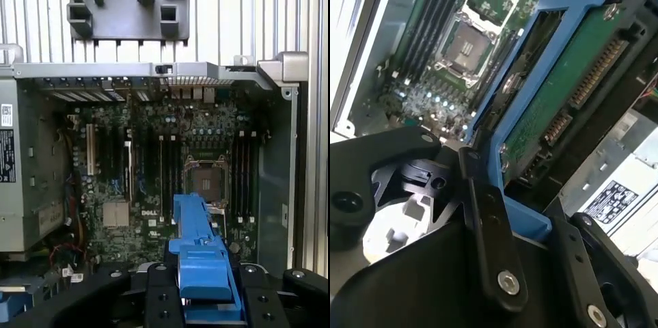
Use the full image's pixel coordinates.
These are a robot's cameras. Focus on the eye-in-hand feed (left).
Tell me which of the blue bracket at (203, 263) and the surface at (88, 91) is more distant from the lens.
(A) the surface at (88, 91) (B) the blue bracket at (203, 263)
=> (A) the surface at (88, 91)
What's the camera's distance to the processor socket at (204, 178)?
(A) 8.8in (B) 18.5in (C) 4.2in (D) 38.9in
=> (B) 18.5in
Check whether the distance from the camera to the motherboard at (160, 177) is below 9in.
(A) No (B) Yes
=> (A) No
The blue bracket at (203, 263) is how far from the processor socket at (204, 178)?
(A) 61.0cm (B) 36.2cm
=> (B) 36.2cm
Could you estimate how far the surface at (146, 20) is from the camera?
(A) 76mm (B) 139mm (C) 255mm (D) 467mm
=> (D) 467mm
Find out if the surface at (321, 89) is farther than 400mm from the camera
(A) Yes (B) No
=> (A) Yes
